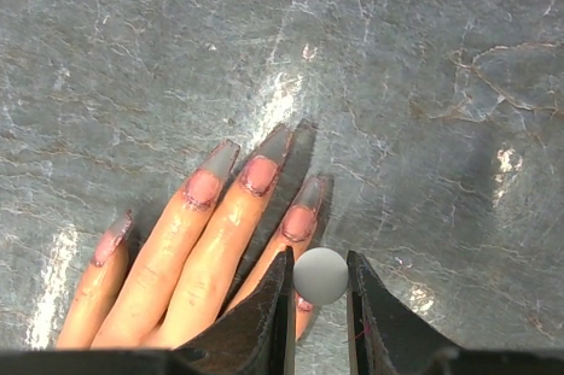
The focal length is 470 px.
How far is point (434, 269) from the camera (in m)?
0.17
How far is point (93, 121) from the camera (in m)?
0.19
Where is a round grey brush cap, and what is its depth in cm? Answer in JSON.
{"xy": [320, 269], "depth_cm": 14.0}
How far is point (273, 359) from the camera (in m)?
0.10
